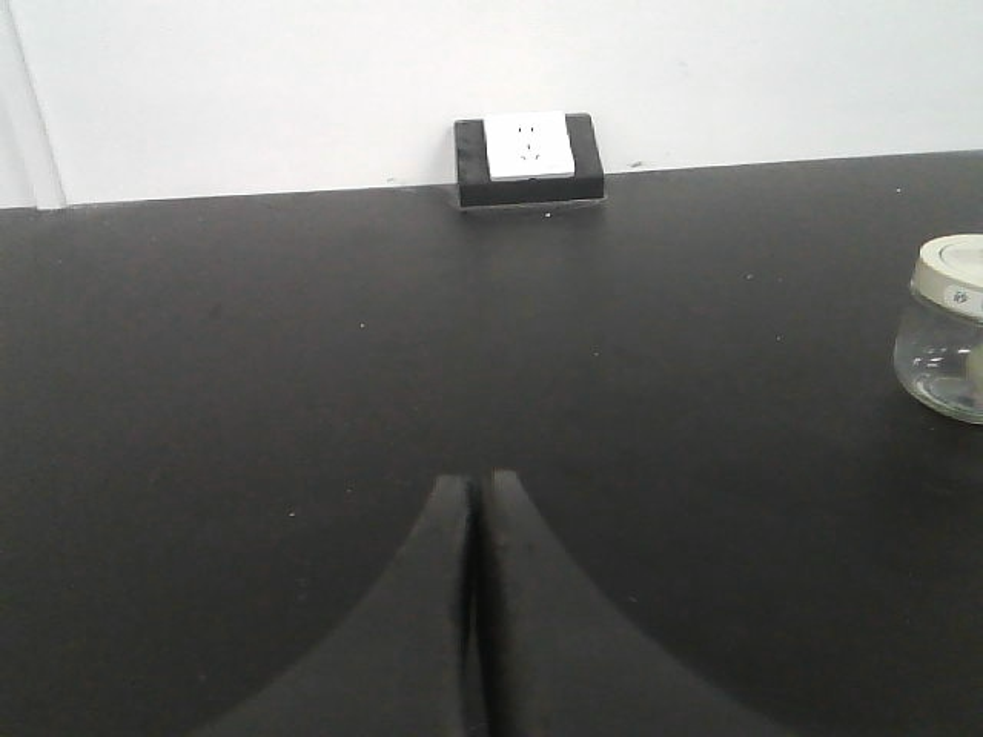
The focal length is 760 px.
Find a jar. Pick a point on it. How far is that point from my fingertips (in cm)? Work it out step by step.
Where the fingertips would meet: pixel (476, 524), depth ~ 12.0 cm
Jar: pixel (940, 333), depth ~ 38.5 cm
Ahead = object depth - fingertip depth = 38.5 - 12.0 = 26.5 cm
Right of the fingertips ~ 23.4 cm
Down from the fingertips ~ -3.1 cm
Total distance = sqrt(ahead**2 + right**2 + down**2) = sqrt(26.5**2 + 23.4**2 + (-3.1)**2) = 35.5 cm
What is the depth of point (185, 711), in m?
0.27
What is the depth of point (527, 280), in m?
0.59
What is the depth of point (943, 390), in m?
0.40
